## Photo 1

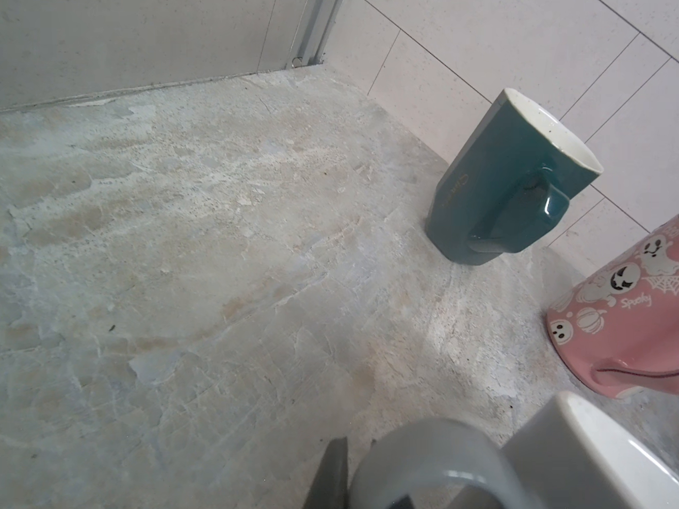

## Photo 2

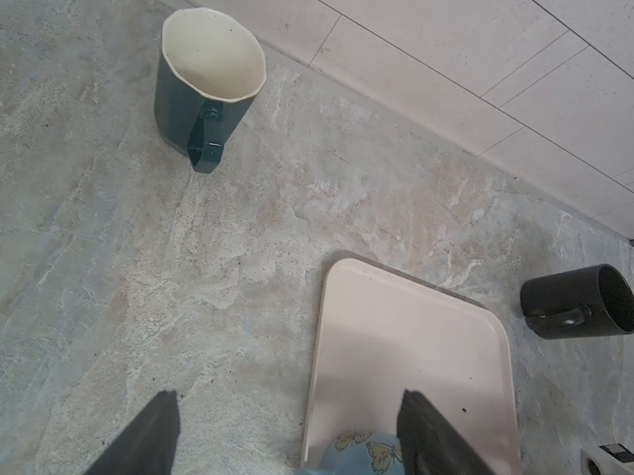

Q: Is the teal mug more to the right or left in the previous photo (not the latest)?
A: right
